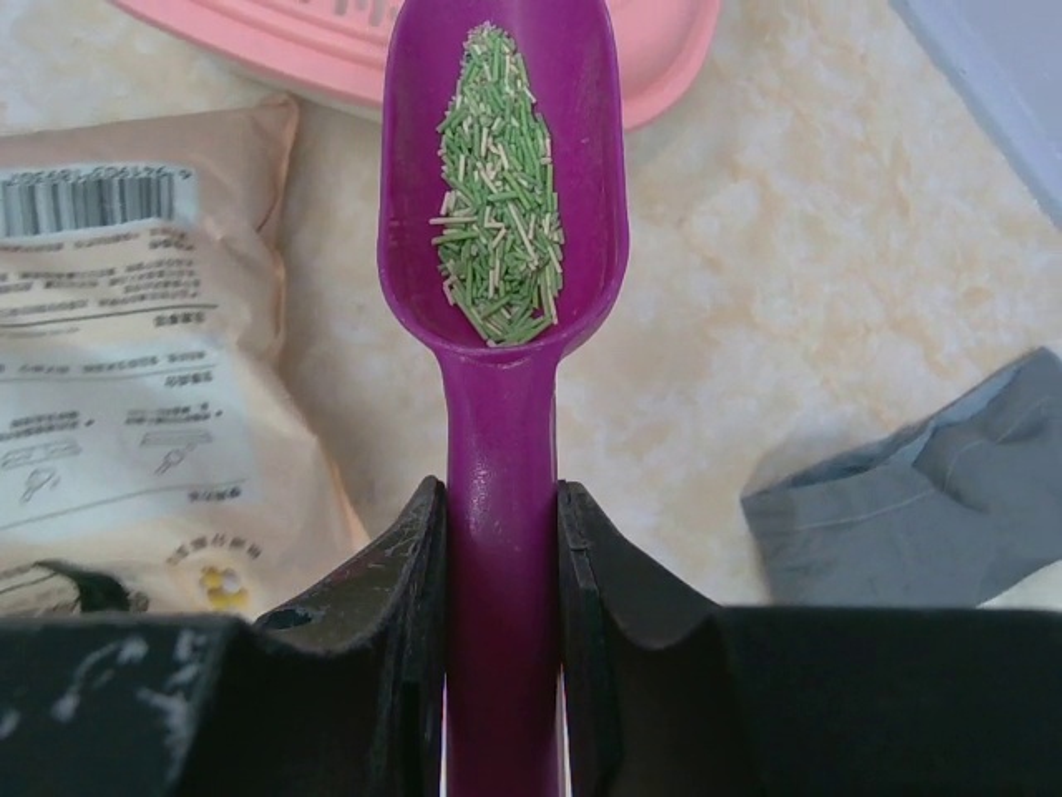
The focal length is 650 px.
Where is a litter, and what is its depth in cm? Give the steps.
Position in the image: (498, 191)
Opposite edges: (446, 191), (553, 176)
Apparent size = sqrt((553 - 446)**2 + (191 - 176)**2) = 108 px
Physical size ~ 2.9 cm
Distance from the camera = focal length * physical size / apparent size = 650 * 2.9 / 108 = 17.5 cm
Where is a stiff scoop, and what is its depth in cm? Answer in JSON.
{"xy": [503, 357], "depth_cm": 13.2}
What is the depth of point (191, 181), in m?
0.27
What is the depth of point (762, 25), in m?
0.38
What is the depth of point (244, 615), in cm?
23.5
